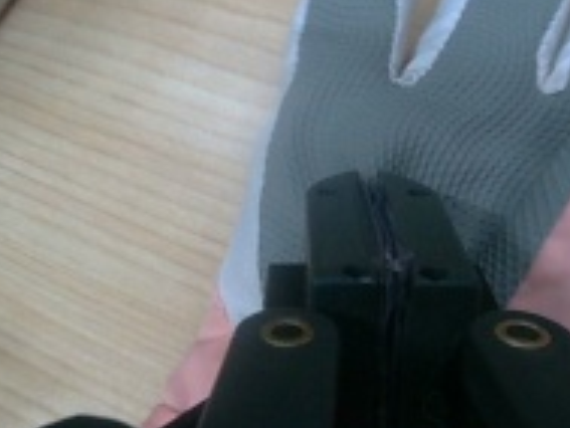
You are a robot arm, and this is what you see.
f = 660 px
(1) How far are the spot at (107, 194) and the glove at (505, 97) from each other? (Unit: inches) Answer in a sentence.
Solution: I get 4.2 inches.
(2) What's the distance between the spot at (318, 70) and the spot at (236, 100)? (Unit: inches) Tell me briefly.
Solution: approx 2.1 inches
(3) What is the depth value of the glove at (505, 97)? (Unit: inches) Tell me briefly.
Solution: 4.9 inches.
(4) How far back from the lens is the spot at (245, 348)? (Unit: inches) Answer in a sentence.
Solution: It's about 2.7 inches away.
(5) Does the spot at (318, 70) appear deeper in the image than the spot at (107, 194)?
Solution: nope
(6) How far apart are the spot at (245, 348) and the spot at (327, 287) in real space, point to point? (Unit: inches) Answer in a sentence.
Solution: It's about 0.5 inches.
